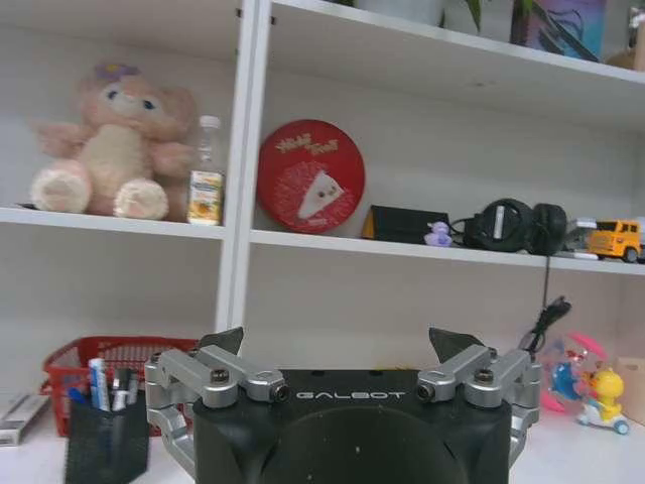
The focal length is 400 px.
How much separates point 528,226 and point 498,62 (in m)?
0.285

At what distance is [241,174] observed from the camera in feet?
1.826

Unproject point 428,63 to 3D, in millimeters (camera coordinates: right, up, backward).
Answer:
(195, 323, -695)

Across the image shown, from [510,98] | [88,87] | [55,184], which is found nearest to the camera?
[55,184]

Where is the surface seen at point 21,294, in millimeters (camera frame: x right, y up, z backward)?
(-540, -89, -712)

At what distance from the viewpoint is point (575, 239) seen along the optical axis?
30.57 inches

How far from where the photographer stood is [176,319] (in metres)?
0.773

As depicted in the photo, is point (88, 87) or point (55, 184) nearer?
point (55, 184)

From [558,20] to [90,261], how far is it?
3.229ft

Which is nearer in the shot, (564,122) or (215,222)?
(215,222)

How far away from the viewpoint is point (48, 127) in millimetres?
617

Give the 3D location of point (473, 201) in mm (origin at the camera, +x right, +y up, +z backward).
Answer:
(354, 102, -902)

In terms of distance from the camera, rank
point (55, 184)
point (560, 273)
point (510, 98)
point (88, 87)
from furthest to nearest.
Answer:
point (560, 273) > point (510, 98) > point (88, 87) > point (55, 184)

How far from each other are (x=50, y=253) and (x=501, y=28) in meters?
1.032

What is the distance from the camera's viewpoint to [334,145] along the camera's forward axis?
2.455 feet

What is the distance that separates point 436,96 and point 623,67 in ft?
1.260

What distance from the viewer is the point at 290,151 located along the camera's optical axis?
2.407 ft

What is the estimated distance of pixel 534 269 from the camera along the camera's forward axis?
937 mm

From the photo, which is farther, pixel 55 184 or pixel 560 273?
pixel 560 273

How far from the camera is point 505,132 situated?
0.906 m

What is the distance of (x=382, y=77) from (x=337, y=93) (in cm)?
9.9

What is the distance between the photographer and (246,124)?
554mm

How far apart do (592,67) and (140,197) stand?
770 mm
